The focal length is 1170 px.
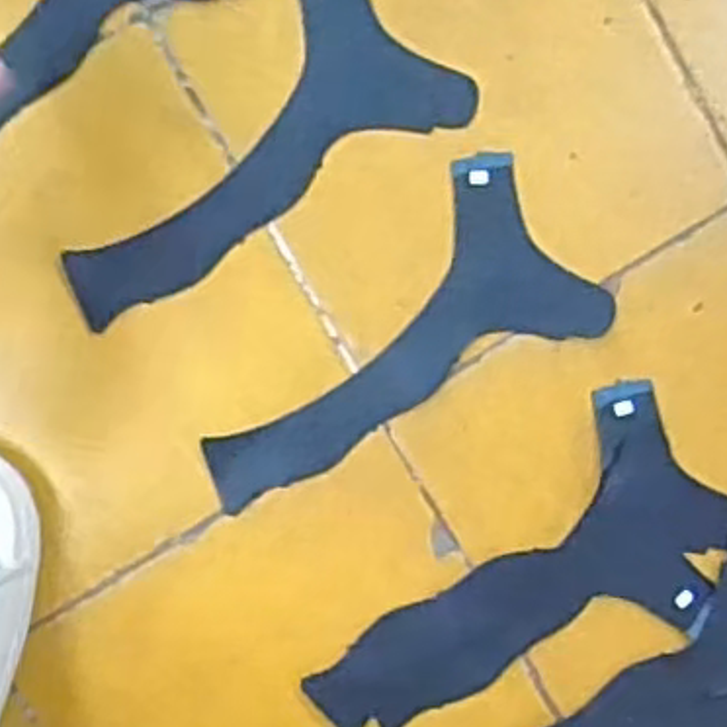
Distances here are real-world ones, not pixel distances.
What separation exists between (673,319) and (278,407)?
0.185 meters

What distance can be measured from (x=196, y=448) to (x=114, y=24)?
0.183 m

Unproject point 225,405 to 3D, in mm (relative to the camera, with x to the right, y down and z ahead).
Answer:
(-61, 19, 514)

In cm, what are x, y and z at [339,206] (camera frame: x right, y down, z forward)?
(-1.1, -6.8, 52.4)

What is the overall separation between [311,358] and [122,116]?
13.1 cm

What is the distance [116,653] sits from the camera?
50.4cm

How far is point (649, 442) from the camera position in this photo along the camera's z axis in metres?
0.535

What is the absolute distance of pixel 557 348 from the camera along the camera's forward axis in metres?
0.533

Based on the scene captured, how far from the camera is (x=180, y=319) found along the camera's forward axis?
51.3cm

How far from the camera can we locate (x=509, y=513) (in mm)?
524

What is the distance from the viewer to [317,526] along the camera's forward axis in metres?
0.517

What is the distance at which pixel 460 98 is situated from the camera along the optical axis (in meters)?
0.531

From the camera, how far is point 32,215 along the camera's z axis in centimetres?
50.5

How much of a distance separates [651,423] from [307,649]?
0.188 metres

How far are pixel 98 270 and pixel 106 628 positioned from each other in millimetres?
156

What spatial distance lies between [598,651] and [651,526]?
63mm

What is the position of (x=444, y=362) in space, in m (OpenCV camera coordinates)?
(0.036, 0.000, 0.525)

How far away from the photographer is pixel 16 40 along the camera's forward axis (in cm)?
50.2
